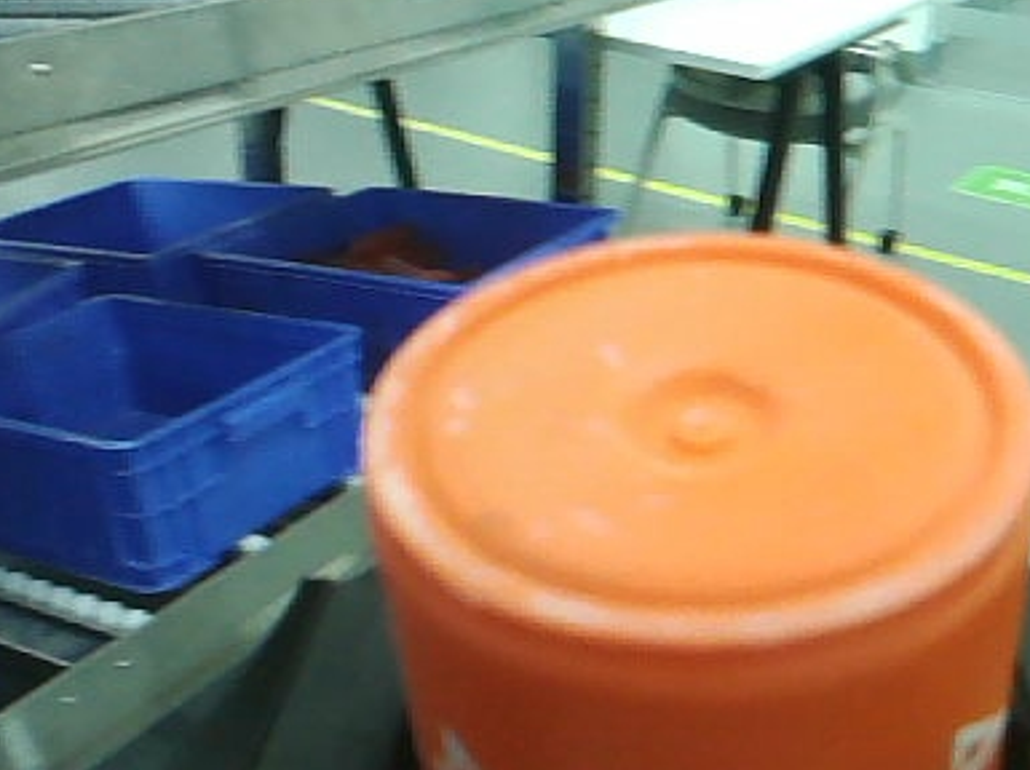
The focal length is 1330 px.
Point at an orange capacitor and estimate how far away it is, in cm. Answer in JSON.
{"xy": [702, 586], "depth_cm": 7.5}
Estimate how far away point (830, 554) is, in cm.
7.7
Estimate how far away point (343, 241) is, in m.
1.83
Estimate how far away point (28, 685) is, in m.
1.20
